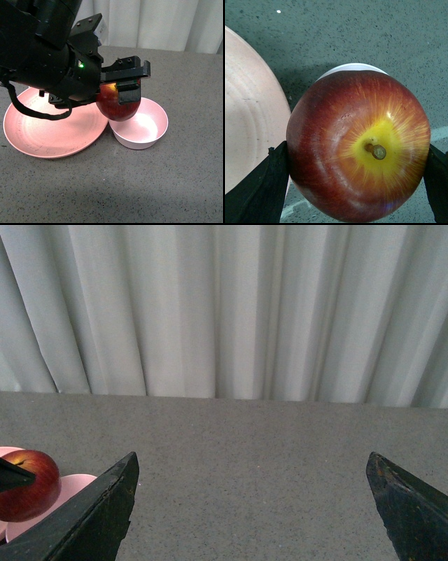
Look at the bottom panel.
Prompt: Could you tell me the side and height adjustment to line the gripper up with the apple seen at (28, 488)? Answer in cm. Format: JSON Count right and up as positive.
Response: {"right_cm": -20.9, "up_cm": -15.5}

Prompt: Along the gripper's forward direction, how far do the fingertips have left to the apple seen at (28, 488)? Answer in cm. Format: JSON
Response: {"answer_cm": 12.2}

